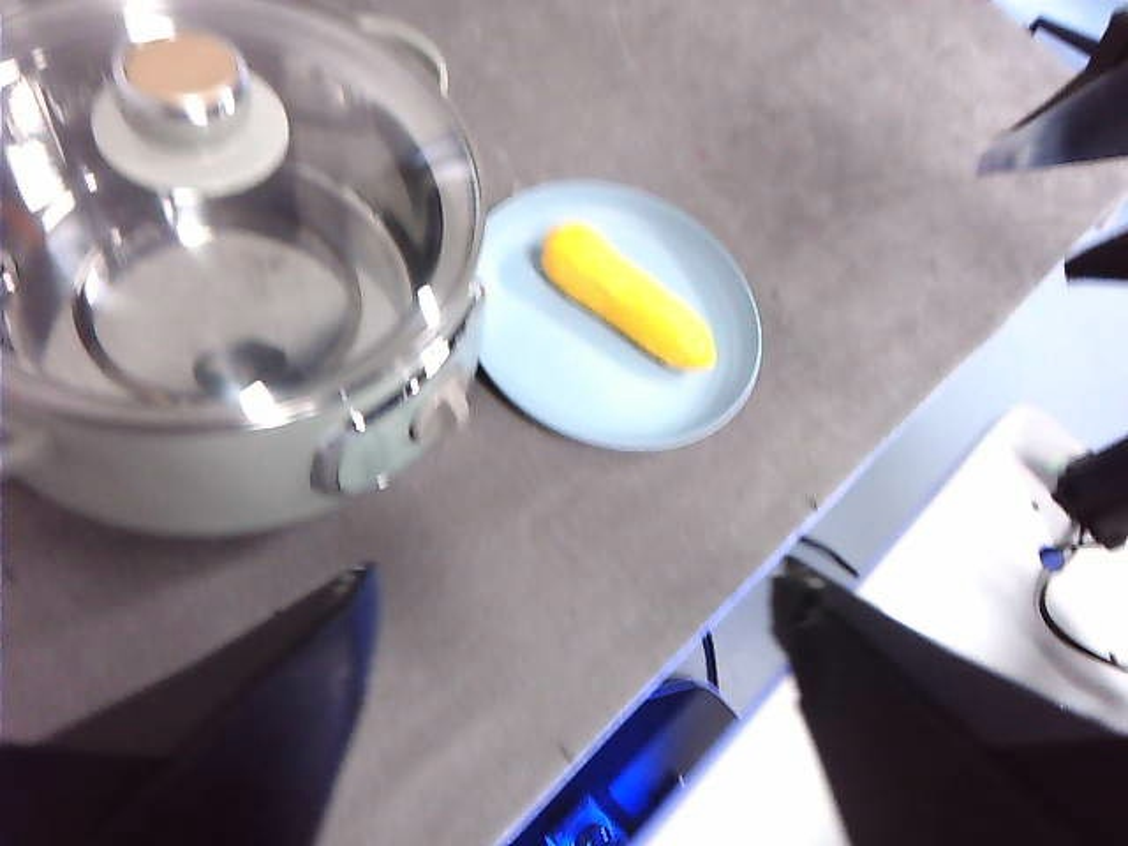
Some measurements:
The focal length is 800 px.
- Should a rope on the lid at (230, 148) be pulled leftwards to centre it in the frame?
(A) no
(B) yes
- (A) no
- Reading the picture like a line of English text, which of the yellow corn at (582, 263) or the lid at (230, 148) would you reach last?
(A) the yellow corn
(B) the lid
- (A) the yellow corn
